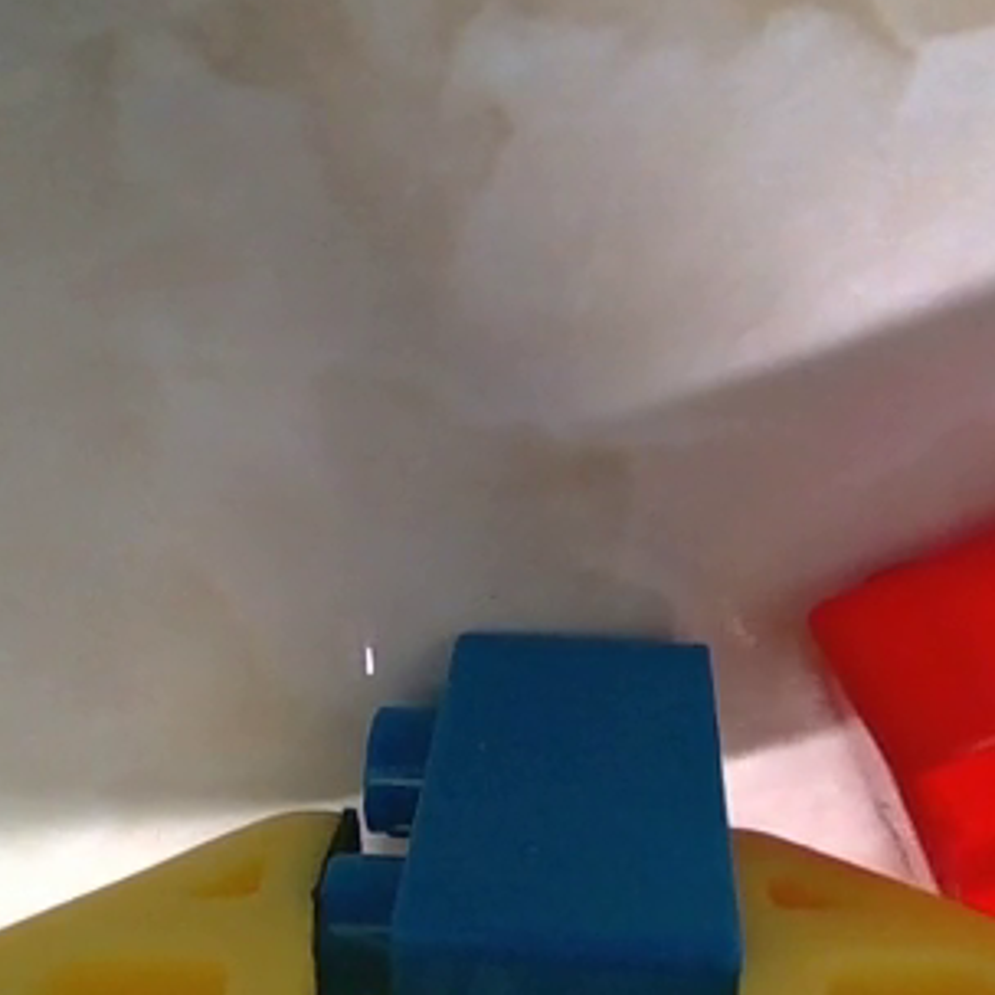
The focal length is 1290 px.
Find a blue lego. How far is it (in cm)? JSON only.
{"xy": [554, 944], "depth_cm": 7.1}
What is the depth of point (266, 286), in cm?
8.7
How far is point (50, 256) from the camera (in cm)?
8.5
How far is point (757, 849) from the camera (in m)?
0.085
